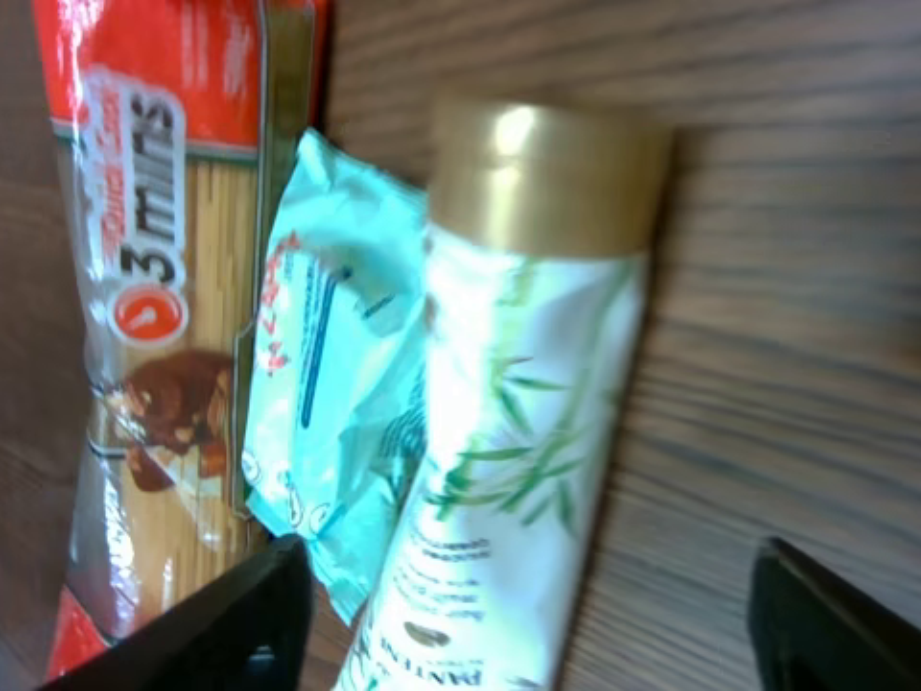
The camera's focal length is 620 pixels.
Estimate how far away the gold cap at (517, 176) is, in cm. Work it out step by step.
True size ≈ 4.5 cm
Edges: (436, 167), (661, 193)
Size in pixels = √((661 - 436)² + (193 - 167)²) = 226 px
Depth = focal length · true size / size in pixels = 620 · 4.5 / 226 = 12.3 cm
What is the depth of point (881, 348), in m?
0.125
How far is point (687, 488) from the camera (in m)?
0.153
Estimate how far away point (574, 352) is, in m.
0.125
